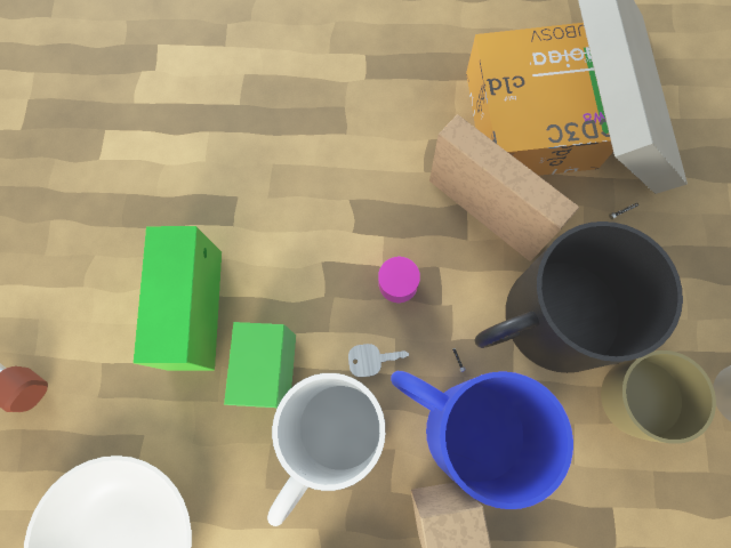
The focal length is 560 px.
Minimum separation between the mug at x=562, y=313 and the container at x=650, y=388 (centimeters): 0.6
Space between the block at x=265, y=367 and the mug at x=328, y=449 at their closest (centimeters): 0.8
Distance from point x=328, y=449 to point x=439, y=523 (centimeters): 13.4
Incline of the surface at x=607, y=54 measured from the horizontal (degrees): 39
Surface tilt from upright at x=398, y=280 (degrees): 90
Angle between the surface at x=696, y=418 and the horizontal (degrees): 89
